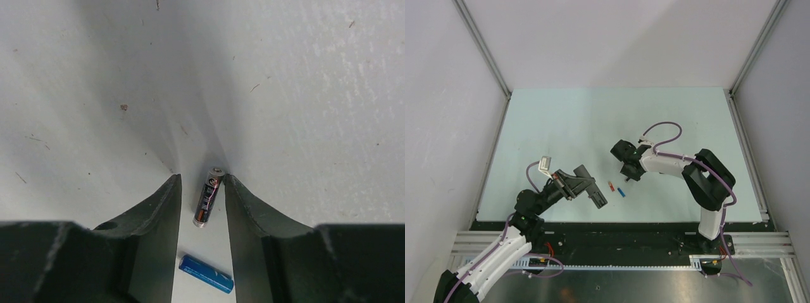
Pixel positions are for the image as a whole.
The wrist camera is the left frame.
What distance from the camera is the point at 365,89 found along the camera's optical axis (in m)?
0.12

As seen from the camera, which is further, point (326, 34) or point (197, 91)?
point (197, 91)

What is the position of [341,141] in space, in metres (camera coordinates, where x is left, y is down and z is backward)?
(-0.073, -0.006, -0.132)

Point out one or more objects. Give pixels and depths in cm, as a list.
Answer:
- bright blue battery [205,274]: 18.5 cm
- dark battery [208,196]: 15.2 cm

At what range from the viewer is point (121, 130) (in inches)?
5.84

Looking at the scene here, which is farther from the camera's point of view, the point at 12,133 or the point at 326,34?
the point at 12,133

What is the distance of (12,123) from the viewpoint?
0.521ft

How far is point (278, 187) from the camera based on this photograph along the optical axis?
150 millimetres

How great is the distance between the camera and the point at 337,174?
0.460ft

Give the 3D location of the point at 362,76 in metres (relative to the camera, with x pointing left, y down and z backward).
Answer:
(-0.075, -0.037, -0.116)

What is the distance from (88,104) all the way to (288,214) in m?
0.14

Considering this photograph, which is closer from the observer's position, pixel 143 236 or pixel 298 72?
pixel 143 236

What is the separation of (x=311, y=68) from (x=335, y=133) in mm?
37

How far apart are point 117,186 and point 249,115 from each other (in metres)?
0.10

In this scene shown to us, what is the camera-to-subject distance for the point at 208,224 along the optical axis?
17.1 centimetres

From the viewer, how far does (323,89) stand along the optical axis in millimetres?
122

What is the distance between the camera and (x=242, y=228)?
0.07 meters
